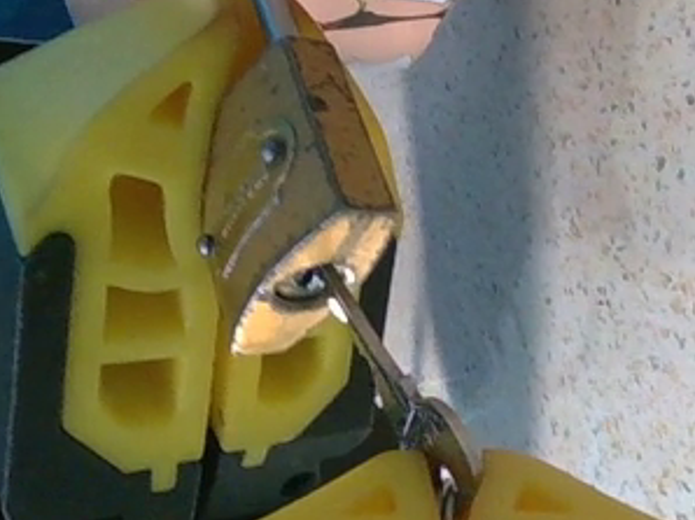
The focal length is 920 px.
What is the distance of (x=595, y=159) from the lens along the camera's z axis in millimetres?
224

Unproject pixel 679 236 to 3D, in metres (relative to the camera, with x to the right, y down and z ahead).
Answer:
(0.072, -0.005, 0.193)

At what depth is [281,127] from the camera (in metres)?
0.103

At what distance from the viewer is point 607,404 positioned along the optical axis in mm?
252

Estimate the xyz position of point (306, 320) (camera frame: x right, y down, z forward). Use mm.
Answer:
(-5, 7, 112)

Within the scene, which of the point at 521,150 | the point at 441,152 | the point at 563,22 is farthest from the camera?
the point at 441,152

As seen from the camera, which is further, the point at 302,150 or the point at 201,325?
the point at 201,325

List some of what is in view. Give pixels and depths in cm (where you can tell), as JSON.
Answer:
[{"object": "key", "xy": [392, 374]}, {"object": "padlock", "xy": [297, 162], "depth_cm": 10.1}]

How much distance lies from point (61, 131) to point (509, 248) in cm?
20.8

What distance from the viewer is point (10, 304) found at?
0.114 m

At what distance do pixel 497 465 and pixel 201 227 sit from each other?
0.050 meters

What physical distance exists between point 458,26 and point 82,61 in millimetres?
203

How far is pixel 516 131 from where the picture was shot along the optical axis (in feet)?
0.893

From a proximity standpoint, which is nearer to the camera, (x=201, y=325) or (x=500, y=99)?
(x=201, y=325)

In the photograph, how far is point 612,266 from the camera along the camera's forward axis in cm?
22.9

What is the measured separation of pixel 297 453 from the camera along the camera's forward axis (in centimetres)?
14.0

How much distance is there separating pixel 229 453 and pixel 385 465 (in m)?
0.048

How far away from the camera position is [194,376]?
0.125 m
